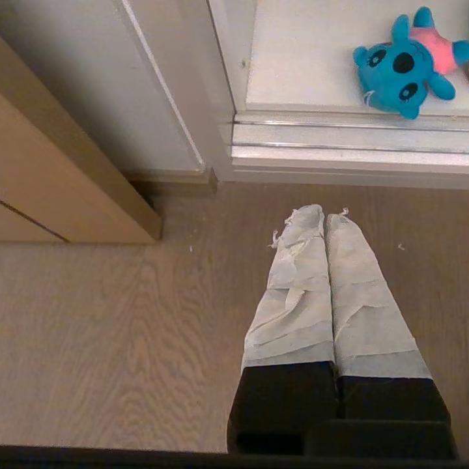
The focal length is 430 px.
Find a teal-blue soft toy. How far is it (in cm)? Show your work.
Position in the image: (405, 66)
Edges: (365, 102), (448, 40)
Apparent span = √((448 - 365)² + (102 - 40)²) = 104 px
Real span ≈ 17.0 cm
Depth = focal length · real span / apparent span = 430 · 17.0 / 104 = 70.3 cm
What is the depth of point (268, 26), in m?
0.799
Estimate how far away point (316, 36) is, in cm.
78.5
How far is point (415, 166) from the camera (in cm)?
71.8
